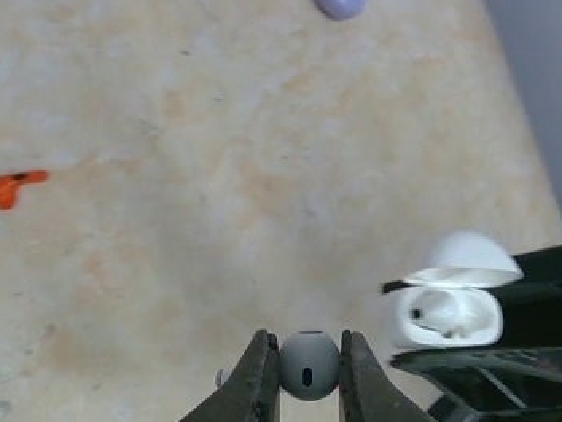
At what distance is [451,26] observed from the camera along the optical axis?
613 mm

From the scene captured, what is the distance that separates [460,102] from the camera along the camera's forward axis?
1.950 ft

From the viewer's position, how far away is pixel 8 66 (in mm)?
328

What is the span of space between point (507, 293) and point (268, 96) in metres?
0.243

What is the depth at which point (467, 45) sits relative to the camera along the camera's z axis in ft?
2.044

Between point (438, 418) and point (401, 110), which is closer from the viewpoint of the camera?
point (438, 418)

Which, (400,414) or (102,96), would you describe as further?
(102,96)

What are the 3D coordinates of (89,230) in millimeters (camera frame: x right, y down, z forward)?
(-101, 11, 334)

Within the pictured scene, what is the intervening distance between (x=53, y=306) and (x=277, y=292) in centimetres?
14.5

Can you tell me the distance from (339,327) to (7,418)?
223 mm

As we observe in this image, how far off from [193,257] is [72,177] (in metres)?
0.081

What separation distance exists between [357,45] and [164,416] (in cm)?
32.7

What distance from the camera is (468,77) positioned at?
61.3 centimetres

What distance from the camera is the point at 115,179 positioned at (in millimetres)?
350

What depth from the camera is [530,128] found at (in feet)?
2.357

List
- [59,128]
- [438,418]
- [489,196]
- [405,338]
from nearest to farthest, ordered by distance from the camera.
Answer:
[405,338], [59,128], [438,418], [489,196]

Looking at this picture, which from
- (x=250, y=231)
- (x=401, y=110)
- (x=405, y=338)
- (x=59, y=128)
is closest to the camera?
(x=405, y=338)

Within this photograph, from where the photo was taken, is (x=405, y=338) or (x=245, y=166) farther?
(x=245, y=166)

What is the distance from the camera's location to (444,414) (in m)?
0.479

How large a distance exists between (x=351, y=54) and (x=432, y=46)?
119 millimetres

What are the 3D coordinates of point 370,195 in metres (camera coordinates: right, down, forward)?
(0.069, -0.012, 0.482)

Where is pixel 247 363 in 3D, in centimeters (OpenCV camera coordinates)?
(-0.7, 3.0, 12.1)

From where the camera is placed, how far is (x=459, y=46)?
61.3 cm
